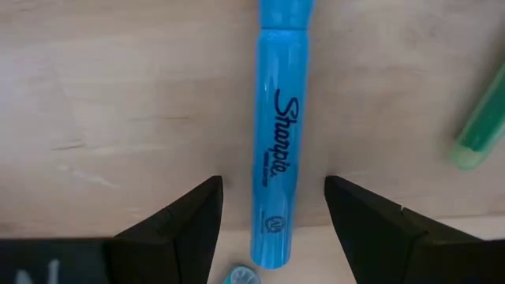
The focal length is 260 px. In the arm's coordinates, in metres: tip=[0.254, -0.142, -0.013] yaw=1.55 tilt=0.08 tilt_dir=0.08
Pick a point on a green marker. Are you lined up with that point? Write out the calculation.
Green marker: pixel (481, 134)
Where the gripper would land: (278, 188)
Error right in the picture: about 0.069 m
Error up in the picture: about 0.029 m
Picture right, in the arm's axes = (cos(yaw), sin(yaw)) = (cos(1.55), sin(1.55)) = (0.021, 1.000)
Picture up, in the arm's axes = (-sin(yaw), cos(yaw)) = (-1.000, 0.021)
Move = error right * picture right + error up * picture up = 0.069 * (0.021, 1.000) + 0.029 * (-1.000, 0.021) = (-0.028, 0.070) m
Goal = tip + move = (0.254, -0.142) + (-0.028, 0.070) = (0.226, -0.072) m
Distance to move = sqrt((-0.028)^2 + 0.070^2) = 0.075 m
Lined up (within 0.02 m)? 0.075 >= 0.02, so no
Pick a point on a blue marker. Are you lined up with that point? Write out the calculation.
Blue marker: pixel (282, 40)
Where the gripper would land: (278, 188)
Error right in the picture: about -0.002 m
Error up in the picture: about 0.060 m
Picture right, in the arm's axes = (cos(yaw), sin(yaw)) = (cos(1.55), sin(1.55)) = (0.021, 1.000)
Picture up, in the arm's axes = (-sin(yaw), cos(yaw)) = (-1.000, 0.021)
Move = error right * picture right + error up * picture up = -0.002 * (0.021, 1.000) + 0.060 * (-1.000, 0.021) = (-0.060, -0.001) m
Goal = tip + move = (0.254, -0.142) + (-0.060, -0.001) = (0.194, -0.143) m
Distance to move = sqrt((-0.060)^2 + (-0.001)^2) = 0.060 m
Lined up (within 0.02 m)? 0.060 >= 0.02, so no
